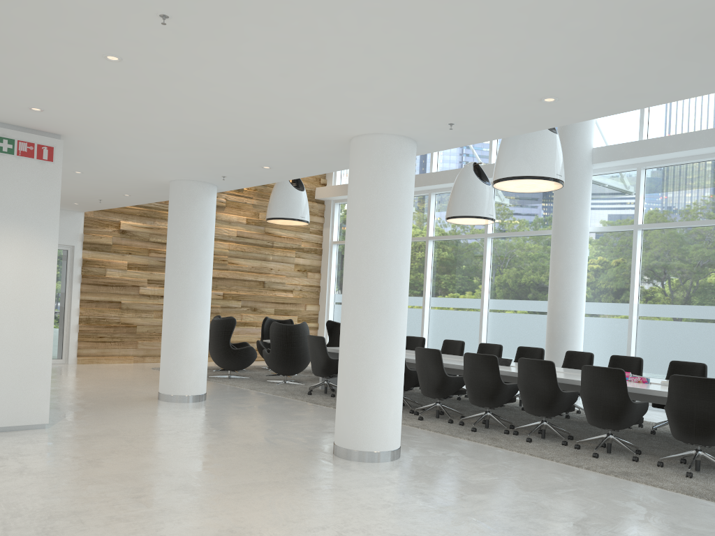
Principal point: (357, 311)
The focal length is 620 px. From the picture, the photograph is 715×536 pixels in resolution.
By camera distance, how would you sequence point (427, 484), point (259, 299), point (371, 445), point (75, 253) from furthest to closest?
point (259, 299)
point (75, 253)
point (371, 445)
point (427, 484)

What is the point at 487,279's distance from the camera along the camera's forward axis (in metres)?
13.3

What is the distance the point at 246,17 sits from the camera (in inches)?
142

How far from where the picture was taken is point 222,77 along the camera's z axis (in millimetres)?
4583

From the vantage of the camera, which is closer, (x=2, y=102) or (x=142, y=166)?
(x=2, y=102)

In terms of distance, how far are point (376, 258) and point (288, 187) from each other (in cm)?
673

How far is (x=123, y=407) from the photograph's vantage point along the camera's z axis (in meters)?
7.98

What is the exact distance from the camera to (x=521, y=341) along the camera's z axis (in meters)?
12.8

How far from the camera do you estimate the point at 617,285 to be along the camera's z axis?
11358mm

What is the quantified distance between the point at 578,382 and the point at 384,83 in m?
4.44

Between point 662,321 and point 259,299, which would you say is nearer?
point 662,321

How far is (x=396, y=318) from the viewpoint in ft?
19.4

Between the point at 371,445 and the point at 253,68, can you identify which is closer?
the point at 253,68

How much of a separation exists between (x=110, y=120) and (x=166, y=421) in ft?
11.2

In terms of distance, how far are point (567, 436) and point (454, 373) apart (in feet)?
7.35

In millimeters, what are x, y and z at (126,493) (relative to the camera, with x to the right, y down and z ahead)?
(-1685, 1336, 4523)

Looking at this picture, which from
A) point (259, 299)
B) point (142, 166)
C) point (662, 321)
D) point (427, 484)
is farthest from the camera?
point (259, 299)

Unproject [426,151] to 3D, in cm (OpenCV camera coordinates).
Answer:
(72, -165, 640)

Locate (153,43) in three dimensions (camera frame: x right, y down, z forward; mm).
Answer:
(-1330, -1748, 4047)

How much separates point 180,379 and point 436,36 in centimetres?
626

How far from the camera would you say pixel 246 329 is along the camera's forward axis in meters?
15.2

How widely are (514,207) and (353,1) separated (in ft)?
33.5

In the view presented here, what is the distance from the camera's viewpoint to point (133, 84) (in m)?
4.84
